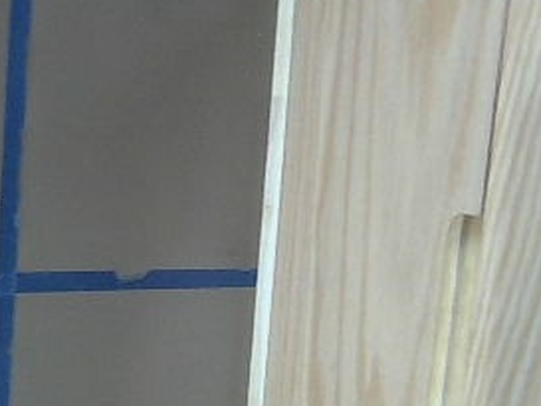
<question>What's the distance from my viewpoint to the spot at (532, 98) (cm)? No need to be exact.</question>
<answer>around 31cm</answer>
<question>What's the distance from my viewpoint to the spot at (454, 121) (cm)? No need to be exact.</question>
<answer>around 35cm</answer>
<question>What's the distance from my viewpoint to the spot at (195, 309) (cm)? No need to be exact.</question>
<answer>around 46cm</answer>
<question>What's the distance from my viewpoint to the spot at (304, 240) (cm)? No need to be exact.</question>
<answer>around 44cm</answer>
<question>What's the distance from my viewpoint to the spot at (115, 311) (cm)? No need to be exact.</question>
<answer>around 44cm</answer>
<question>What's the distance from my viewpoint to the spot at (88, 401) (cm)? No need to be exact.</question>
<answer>around 44cm</answer>
